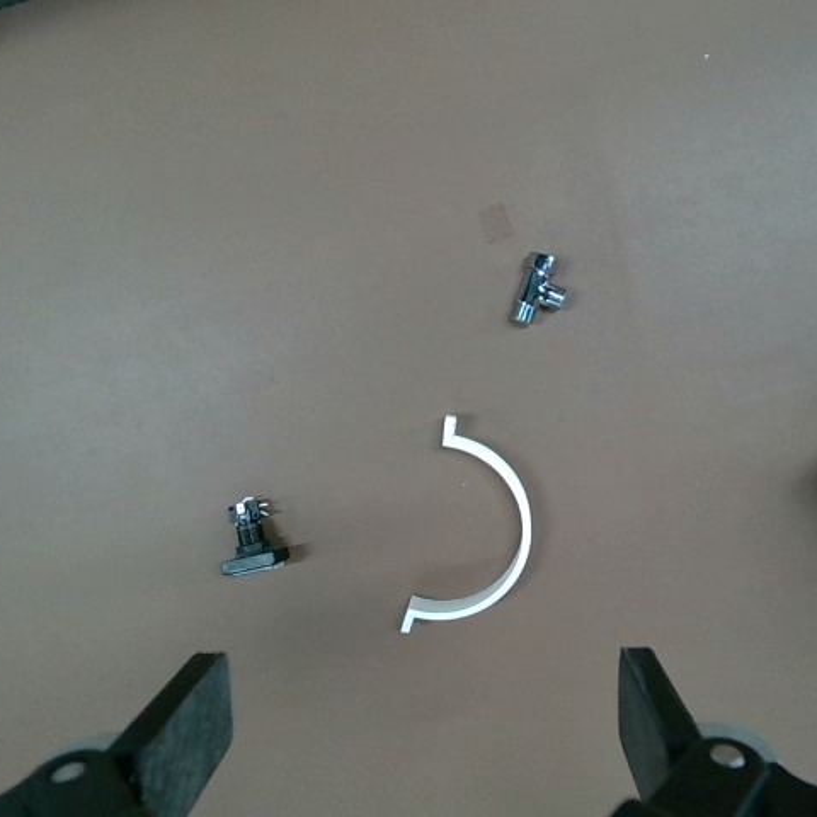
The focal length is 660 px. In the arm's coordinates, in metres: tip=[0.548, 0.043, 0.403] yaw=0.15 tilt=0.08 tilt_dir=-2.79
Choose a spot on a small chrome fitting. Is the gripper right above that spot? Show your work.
Small chrome fitting: at (533, 290)
Spot straight below the gripper: (495, 438)
Gap right in the image: about 0.034 m
Gap up in the image: about 0.124 m
Image right, in the arm's axes = (cos(yaw), sin(yaw)) = (cos(0.15), sin(0.15)) = (0.989, 0.149)
Image up, in the arm's axes = (-sin(yaw), cos(yaw)) = (-0.149, 0.989)
Move = gap right * image right + gap up * image up = 0.034 * (0.989, 0.149) + 0.124 * (-0.149, 0.989) = (0.015, 0.128) m
New position = tip + move = (0.548, 0.043) + (0.015, 0.128) = (0.563, 0.171) m
Length of the move = sqrt(0.015^2 + 0.128^2) = 0.129 m
Lined up (within 0.02 m)? 0.129 >= 0.02, so no
